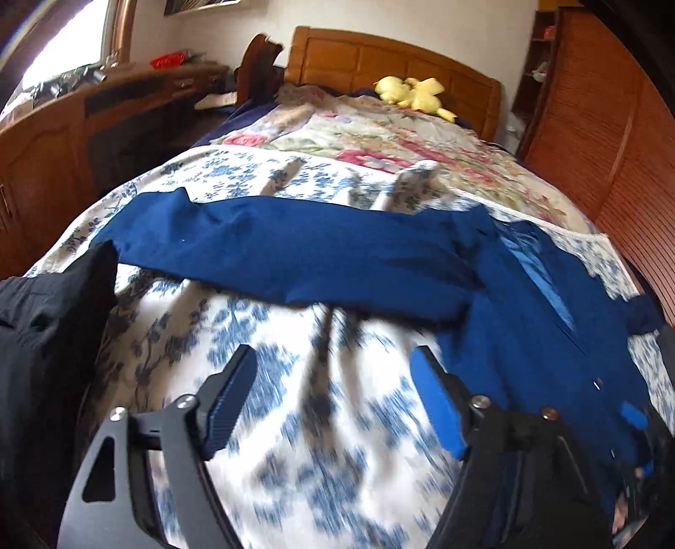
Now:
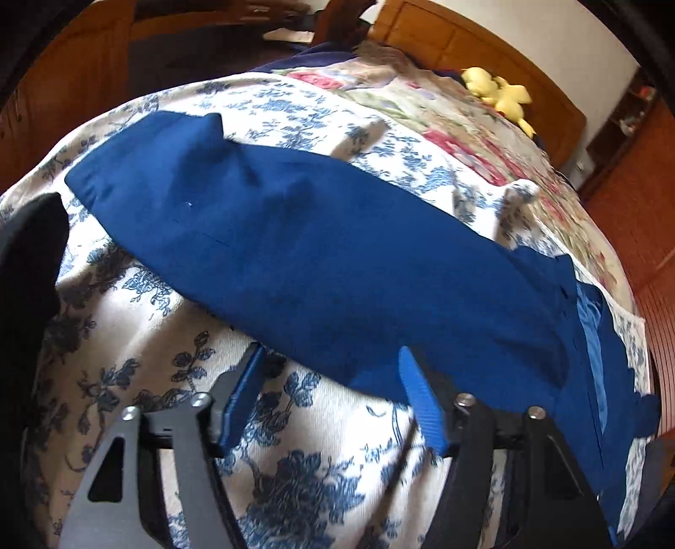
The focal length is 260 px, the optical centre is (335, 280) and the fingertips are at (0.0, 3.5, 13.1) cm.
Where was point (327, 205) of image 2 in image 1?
[261, 221]
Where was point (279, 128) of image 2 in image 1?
[224, 187]
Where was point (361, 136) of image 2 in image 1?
[281, 176]
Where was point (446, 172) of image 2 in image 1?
[349, 179]
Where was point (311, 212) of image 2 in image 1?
[252, 227]
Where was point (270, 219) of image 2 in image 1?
[229, 236]
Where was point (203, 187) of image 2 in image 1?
[187, 230]
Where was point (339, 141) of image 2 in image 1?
[265, 184]
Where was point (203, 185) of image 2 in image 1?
[186, 229]
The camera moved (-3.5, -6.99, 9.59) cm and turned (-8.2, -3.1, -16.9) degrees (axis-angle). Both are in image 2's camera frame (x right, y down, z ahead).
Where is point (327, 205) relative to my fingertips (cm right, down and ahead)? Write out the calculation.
In image 1: (261, 221)
Lens distortion: too large to triangulate
Depth ≈ 15.9 cm
Right of the camera ≈ -0.5 cm
Down from the camera ≈ -4.8 cm
Offset = (right, down, depth) - fingertips = (-0.5, -4.8, 15.9) - (0.0, 3.5, 13.1) = (-0.5, -8.3, 2.8) cm
Between the fingers? no
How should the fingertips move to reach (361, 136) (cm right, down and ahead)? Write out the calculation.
In image 1: (281, 176)
Lens distortion: too large to triangulate
Depth ≈ 25.4 cm
Right of the camera ≈ 2.9 cm
Down from the camera ≈ -15.9 cm
Offset = (right, down, depth) - fingertips = (2.9, -15.9, 25.4) - (0.0, 3.5, 13.1) = (2.9, -19.4, 12.3) cm
Between the fingers? no
